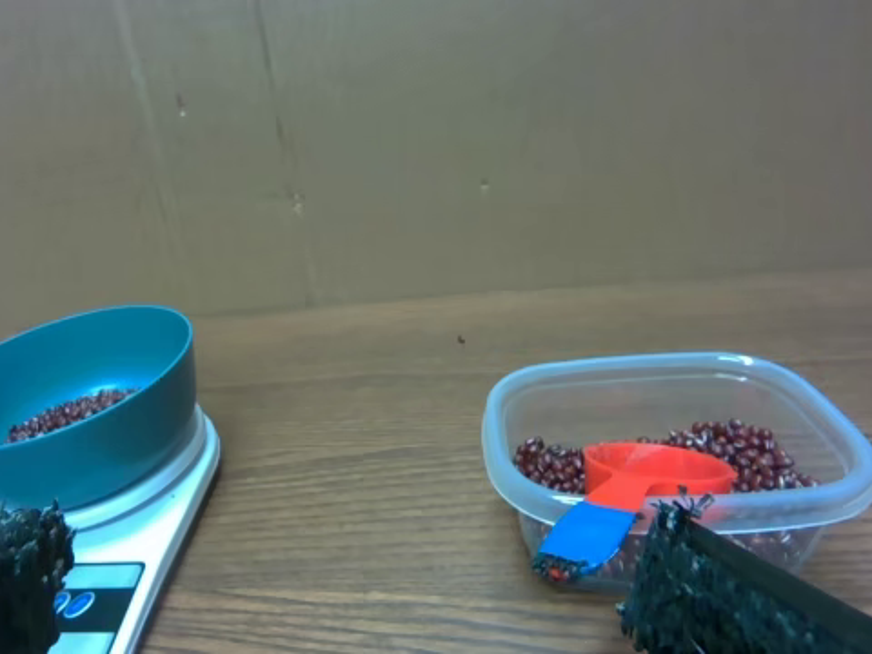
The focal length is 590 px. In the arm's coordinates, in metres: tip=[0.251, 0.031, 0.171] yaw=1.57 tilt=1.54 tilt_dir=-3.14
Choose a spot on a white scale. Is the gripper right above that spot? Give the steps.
White scale: at (131, 527)
Going straight down, the gripper lands: below the image
Gap right in the image ≈ -0.159 m
Gap up in the image ≈ 0.182 m
Image right, in the arm's axes = (cos(yaw), sin(yaw)) = (cos(1.57), sin(1.57)) = (0.001, 1.000)
Image up, in the arm's axes = (-sin(yaw), cos(yaw)) = (-1.000, 0.001)
Move = gap right × image right + gap up × image up = -0.159 × (0.001, 1.000) + 0.182 × (-1.000, 0.001) = (-0.182, -0.159) m
Goal = tip + move = (0.251, 0.031) + (-0.182, -0.159) = (0.069, -0.128) m
Distance to move = √((-0.182)² + (-0.159)²) = 0.242 m
Lined up (within 0.02 m)? 0.242 ≥ 0.02, so no
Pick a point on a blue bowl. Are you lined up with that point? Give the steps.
Blue bowl: at (122, 346)
Going straight down, the gripper lands: below the image
Gap right in the image ≈ -0.197 m
Gap up in the image ≈ 0.316 m
Image right, in the arm's axes = (cos(yaw), sin(yaw)) = (cos(1.57), sin(1.57)) = (0.001, 1.000)
Image up, in the arm's axes = (-sin(yaw), cos(yaw)) = (-1.000, 0.001)
Move = gap right × image right + gap up × image up = -0.197 × (0.001, 1.000) + 0.316 × (-1.000, 0.001) = (-0.316, -0.197) m
Goal = tip + move = (0.251, 0.031) + (-0.316, -0.197) = (-0.065, -0.166) m
Distance to move = √((-0.316)² + (-0.197)²) = 0.372 m
Lined up (within 0.02 m)? 0.372 ≥ 0.02, so no
